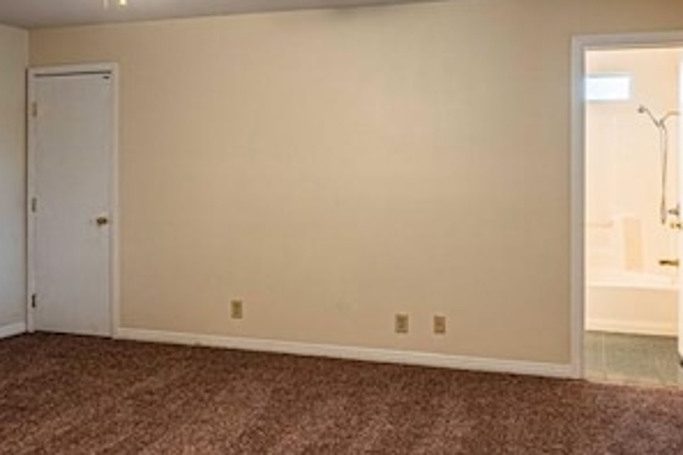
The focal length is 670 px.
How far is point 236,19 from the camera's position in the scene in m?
4.68

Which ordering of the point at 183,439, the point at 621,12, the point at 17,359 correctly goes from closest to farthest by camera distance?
1. the point at 183,439
2. the point at 621,12
3. the point at 17,359

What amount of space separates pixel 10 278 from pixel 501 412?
12.5 ft

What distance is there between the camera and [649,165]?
6.05 meters

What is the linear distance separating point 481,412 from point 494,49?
7.10ft

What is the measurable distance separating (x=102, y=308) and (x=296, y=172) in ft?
6.17

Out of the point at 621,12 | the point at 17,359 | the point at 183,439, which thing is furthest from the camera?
the point at 17,359

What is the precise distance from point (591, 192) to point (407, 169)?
2706mm

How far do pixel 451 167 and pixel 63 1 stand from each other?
107 inches

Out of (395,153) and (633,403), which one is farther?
(395,153)

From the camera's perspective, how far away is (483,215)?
4.24m

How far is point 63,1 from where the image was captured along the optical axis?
4261 millimetres

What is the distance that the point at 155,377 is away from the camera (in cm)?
422

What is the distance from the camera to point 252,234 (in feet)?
15.7

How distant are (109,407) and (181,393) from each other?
0.39 m

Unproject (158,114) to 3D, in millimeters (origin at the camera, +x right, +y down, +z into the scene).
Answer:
(-1352, -848, 4942)

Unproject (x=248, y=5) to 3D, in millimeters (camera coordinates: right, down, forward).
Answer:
(-621, -1489, 4395)

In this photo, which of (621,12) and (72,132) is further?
(72,132)

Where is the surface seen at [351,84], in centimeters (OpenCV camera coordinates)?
(7, -97, 445)

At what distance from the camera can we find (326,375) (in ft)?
13.9

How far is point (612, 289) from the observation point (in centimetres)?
555

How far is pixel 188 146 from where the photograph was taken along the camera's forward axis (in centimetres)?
489

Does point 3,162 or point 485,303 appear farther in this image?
point 3,162
